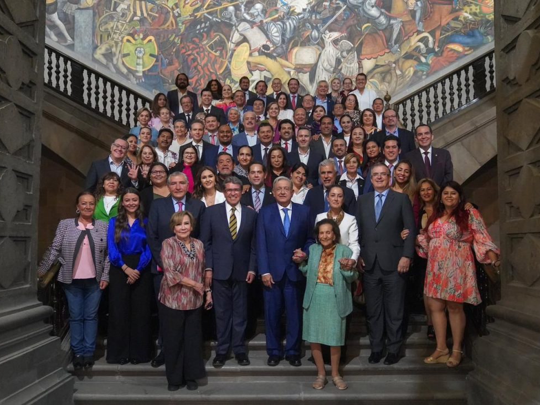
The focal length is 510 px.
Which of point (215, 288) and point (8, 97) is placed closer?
point (8, 97)

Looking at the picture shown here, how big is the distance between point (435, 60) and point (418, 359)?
907cm

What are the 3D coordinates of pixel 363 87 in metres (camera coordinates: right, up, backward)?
(1.69, 2.07, -9.17)

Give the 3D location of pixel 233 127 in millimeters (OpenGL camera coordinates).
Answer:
(-543, 1118, -7550)

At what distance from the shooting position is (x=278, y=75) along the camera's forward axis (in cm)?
1231

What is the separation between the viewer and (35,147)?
156 inches

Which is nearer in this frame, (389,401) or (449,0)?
(389,401)

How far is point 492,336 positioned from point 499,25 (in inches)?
97.0

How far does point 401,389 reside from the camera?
167 inches

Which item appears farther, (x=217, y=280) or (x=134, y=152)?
(x=134, y=152)

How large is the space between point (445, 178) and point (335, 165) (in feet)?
4.21

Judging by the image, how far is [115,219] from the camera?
4620mm

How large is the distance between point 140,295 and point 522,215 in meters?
3.20

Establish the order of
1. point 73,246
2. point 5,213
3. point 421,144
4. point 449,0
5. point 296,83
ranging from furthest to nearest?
1. point 449,0
2. point 296,83
3. point 421,144
4. point 73,246
5. point 5,213

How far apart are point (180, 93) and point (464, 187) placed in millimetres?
5332

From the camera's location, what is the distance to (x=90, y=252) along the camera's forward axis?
4.49 meters

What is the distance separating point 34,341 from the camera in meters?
3.78

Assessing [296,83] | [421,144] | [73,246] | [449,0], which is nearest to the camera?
[73,246]

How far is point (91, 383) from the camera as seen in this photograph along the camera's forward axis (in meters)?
4.34

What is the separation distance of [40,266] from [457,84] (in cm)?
822

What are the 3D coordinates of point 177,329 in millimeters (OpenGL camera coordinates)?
(-761, -1043, -4183)

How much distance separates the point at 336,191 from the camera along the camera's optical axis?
14.9 ft

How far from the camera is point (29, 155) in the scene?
12.8 feet
